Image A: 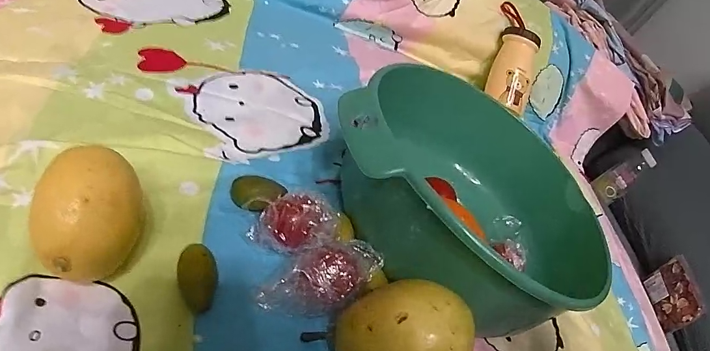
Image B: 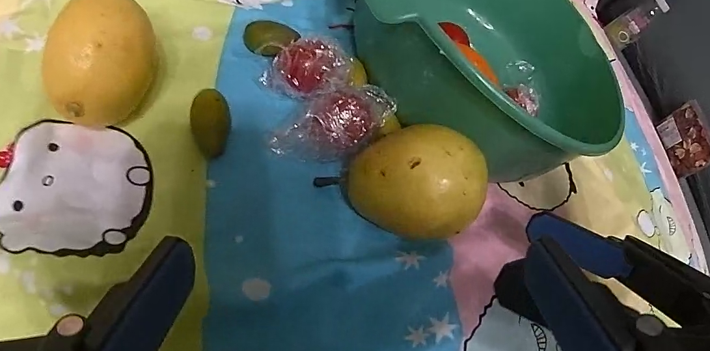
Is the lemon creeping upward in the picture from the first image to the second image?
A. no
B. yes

B.

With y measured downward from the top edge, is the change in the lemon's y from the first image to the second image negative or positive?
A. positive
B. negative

B.

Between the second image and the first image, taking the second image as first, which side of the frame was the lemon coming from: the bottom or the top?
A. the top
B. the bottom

A.

